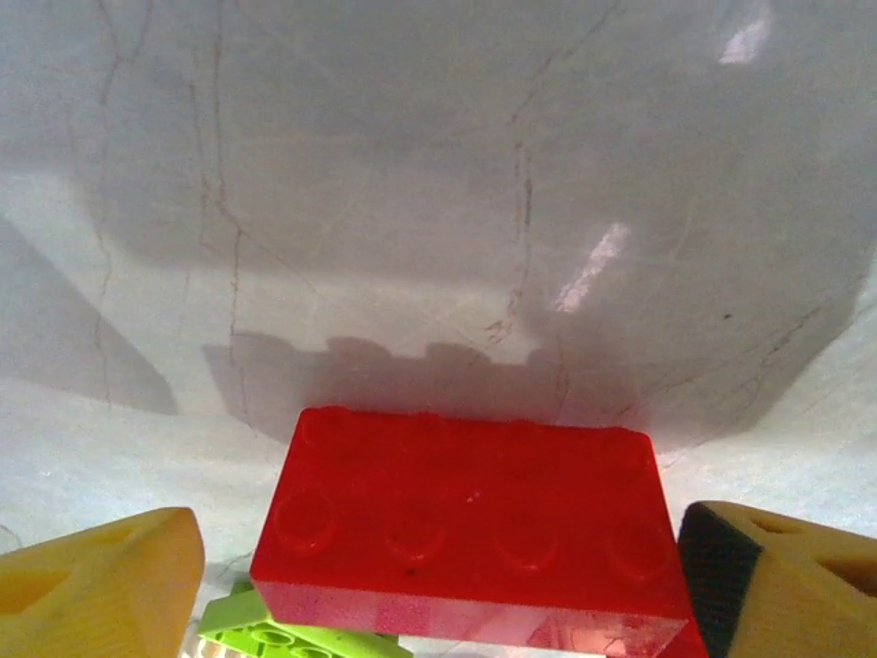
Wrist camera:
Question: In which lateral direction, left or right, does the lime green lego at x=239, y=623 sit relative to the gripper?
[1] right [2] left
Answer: 2

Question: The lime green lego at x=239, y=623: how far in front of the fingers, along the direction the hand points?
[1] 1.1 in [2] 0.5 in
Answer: 1

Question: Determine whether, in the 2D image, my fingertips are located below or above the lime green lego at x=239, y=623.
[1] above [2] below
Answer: 1

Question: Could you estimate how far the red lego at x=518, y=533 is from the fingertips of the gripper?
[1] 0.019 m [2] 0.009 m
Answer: 1

